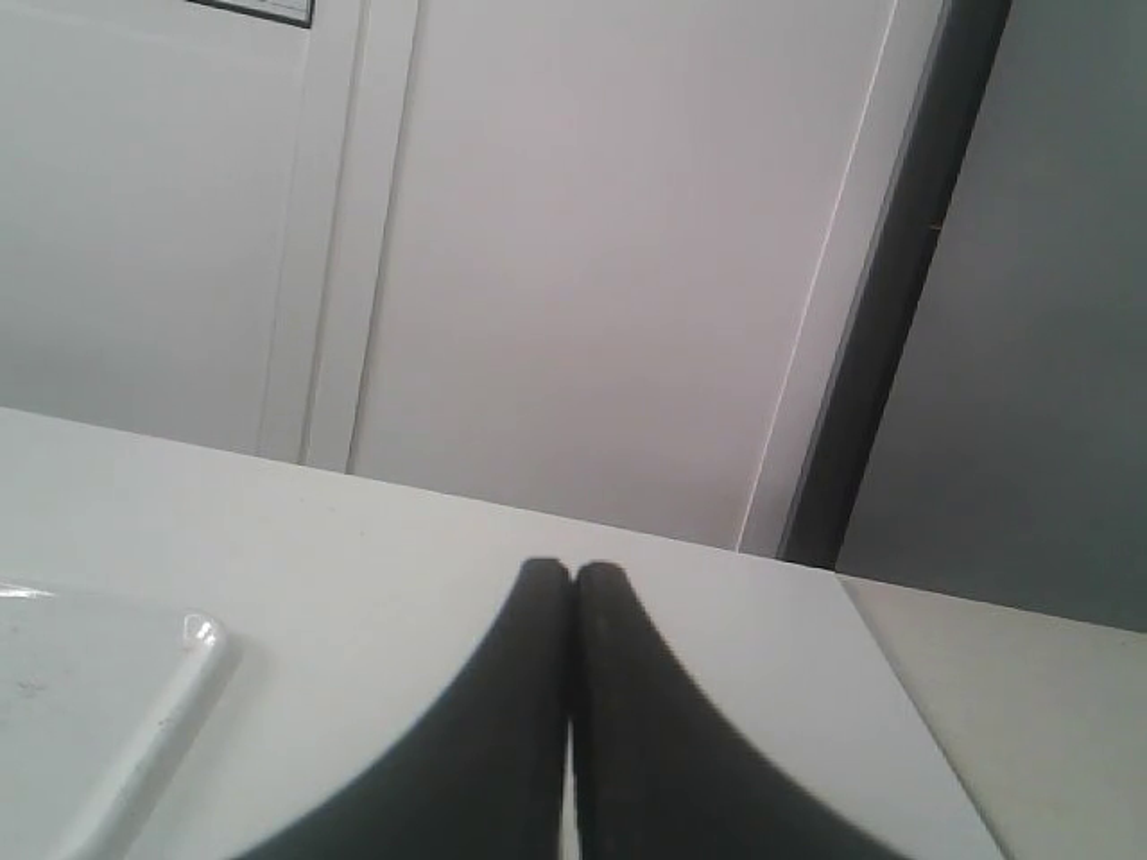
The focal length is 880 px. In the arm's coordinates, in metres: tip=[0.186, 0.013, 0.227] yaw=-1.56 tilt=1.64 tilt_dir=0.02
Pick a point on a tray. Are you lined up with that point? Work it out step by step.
Tray: at (108, 717)
Going straight down, the gripper lands: below the image
Gap right in the image ≈ -0.178 m
Gap up in the image ≈ 0.259 m
Image right, in the arm's axes = (cos(yaw), sin(yaw)) = (cos(-1.56), sin(-1.56)) = (0.011, -1.000)
Image up, in the arm's axes = (-sin(yaw), cos(yaw)) = (1.000, 0.011)
Move = gap right × image right + gap up × image up = -0.178 × (0.011, -1.000) + 0.259 × (1.000, 0.011) = (0.257, 0.181) m
New position = tip + move = (0.186, 0.013) + (0.257, 0.181) = (0.443, 0.194) m
Distance to move = √(0.257² + 0.181²) = 0.314 m
Lined up (within 0.02 m)? 0.314 ≥ 0.02, so no
